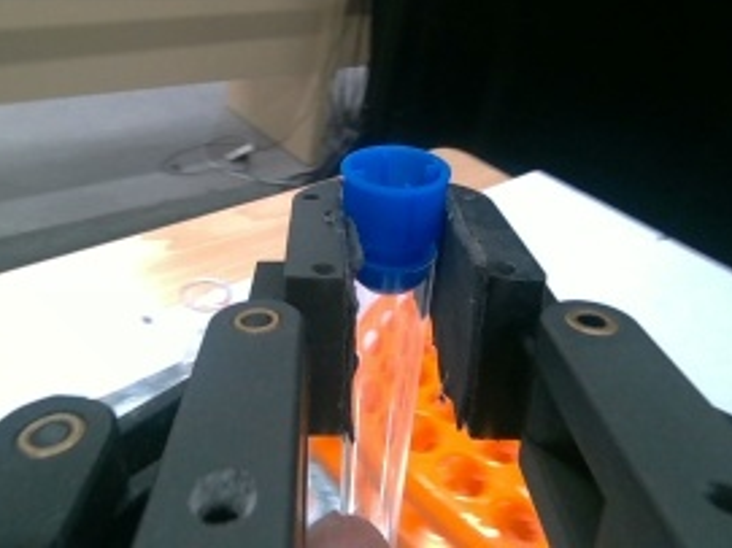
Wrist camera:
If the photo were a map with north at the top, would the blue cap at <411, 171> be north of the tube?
Yes.
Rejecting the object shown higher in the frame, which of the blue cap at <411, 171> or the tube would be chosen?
The tube.
